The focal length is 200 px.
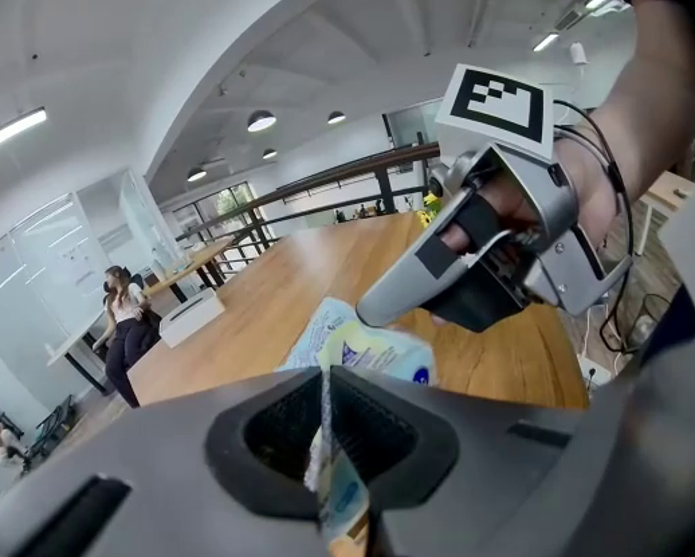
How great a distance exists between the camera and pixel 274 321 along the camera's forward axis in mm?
460

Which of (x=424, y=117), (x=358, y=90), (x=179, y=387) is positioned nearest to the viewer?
(x=179, y=387)

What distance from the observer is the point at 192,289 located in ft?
9.591

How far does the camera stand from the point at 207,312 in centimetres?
53.6

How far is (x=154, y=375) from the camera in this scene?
0.380 metres

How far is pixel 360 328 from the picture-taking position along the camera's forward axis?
138 millimetres

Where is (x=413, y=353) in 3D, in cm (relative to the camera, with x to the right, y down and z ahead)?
(4.1, 4.6, 12.1)

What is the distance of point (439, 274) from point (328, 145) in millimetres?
6939

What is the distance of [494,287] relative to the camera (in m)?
0.122

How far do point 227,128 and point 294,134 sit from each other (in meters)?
2.015

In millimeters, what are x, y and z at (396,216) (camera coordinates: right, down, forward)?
(206, -254, 815)

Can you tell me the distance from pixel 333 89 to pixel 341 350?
7.107m

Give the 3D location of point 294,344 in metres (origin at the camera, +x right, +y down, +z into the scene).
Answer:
(-0.103, 0.131, 0.382)

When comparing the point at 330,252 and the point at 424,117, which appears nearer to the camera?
the point at 330,252

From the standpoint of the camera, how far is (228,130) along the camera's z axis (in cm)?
430.6

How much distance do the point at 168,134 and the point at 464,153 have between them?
2.904 metres

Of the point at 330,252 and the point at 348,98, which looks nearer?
the point at 330,252

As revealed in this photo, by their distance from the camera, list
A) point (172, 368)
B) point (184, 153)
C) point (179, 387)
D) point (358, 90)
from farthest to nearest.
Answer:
point (358, 90)
point (184, 153)
point (172, 368)
point (179, 387)

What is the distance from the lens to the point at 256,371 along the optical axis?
34.4 cm

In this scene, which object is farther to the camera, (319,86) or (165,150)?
(319,86)

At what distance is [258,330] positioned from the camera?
1.466 feet

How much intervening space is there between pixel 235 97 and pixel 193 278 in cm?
401.0

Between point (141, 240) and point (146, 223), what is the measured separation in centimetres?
44.8
